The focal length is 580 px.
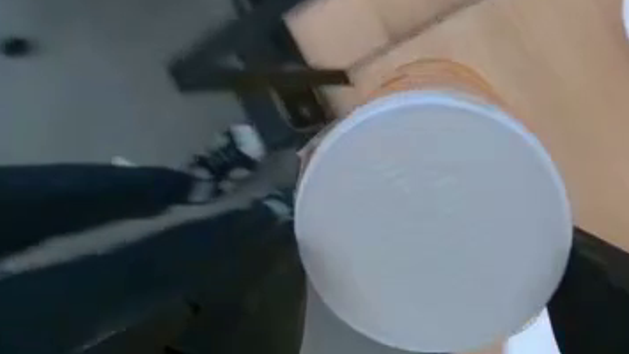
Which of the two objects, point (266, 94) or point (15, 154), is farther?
point (15, 154)

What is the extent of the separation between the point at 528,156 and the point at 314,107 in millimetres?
270

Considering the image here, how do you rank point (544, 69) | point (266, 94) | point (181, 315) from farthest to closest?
1. point (266, 94)
2. point (544, 69)
3. point (181, 315)

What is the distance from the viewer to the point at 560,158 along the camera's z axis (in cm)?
26.1

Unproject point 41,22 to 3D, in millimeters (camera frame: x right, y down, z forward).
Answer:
(-732, -422, 1613)

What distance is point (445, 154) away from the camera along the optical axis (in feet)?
0.271

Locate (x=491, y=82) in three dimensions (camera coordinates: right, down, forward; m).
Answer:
(0.087, -0.046, 0.271)

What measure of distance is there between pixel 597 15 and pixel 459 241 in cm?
20.5

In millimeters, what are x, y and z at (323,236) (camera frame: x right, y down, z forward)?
(2, 9, 90)

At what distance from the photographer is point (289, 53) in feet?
1.190

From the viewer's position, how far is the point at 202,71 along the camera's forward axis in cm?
19.5

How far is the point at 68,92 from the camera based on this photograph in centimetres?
160.5

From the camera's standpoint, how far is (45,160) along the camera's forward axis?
66.46 inches

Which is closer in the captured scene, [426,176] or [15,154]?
[426,176]

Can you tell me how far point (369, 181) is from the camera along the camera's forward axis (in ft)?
0.282

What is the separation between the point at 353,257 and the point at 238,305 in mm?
23

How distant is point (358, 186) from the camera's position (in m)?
0.087

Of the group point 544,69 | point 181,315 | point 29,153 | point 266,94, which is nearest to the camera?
point 181,315

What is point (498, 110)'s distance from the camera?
8.1 centimetres

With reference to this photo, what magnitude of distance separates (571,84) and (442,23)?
0.227ft

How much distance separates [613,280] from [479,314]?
0.86 inches

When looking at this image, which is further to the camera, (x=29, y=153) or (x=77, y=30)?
(x=29, y=153)

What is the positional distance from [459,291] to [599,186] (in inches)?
7.85
